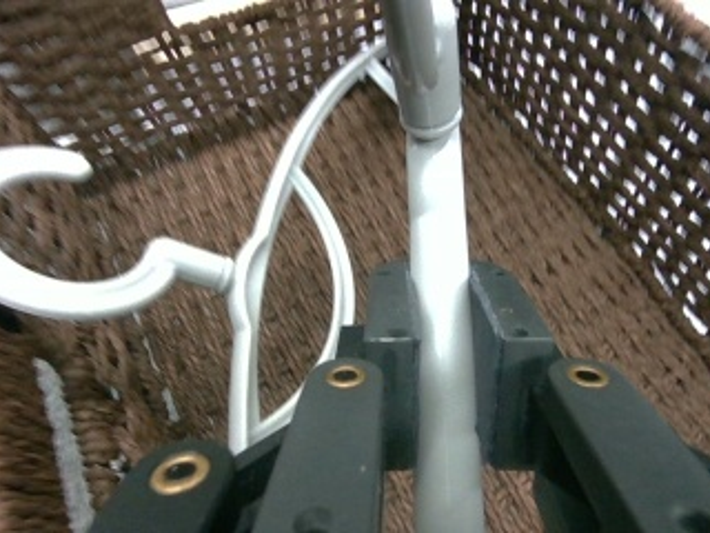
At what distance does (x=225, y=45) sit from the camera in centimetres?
26.3

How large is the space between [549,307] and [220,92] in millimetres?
216

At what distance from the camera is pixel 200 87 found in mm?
274

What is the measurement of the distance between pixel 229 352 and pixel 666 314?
0.218 m

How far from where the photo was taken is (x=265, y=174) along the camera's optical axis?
282 mm

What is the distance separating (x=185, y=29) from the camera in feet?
0.813

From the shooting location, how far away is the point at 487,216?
0.866 feet

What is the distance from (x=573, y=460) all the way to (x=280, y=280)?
0.679 ft

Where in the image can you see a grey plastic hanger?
(431, 167)

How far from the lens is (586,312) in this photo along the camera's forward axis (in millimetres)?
235

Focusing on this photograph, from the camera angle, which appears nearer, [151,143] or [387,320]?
[387,320]

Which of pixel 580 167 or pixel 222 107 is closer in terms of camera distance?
pixel 580 167

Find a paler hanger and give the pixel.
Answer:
(249, 276)

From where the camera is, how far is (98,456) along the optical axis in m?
0.160

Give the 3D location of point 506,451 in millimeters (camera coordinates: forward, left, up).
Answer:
(78, -25, -31)

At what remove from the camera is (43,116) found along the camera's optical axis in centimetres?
24.7

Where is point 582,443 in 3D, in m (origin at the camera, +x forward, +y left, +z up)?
(0.056, -0.028, -0.021)

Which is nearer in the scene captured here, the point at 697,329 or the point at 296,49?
the point at 697,329

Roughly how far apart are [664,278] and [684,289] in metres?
0.011
